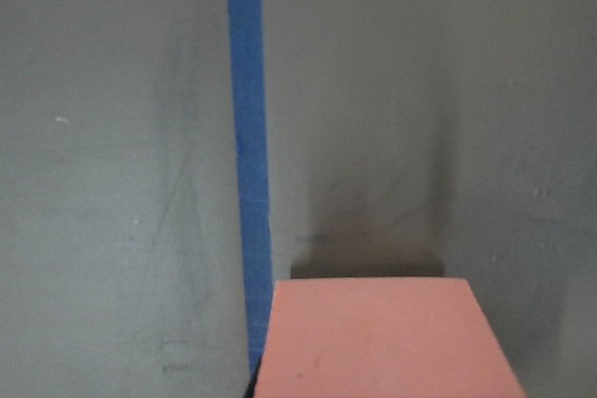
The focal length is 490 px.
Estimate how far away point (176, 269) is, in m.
0.171
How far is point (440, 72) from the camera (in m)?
0.149
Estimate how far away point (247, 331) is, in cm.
17.7
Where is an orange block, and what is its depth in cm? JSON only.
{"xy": [378, 363], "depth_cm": 12.3}
